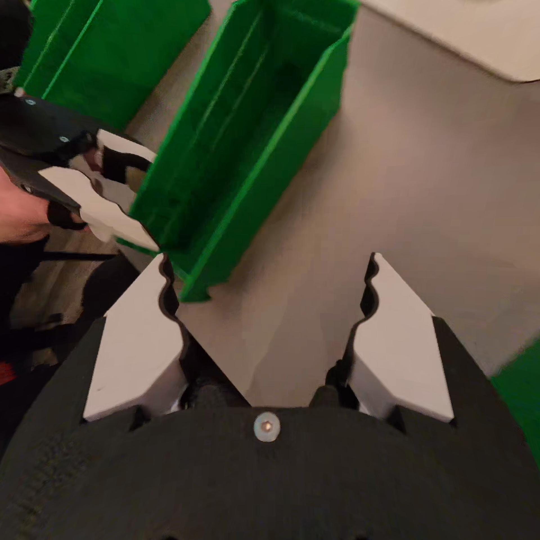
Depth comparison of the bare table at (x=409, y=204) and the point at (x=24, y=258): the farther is the point at (x=24, y=258).
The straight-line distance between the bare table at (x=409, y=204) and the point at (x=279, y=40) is 8.7 in.
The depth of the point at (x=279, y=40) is 9.4 in.
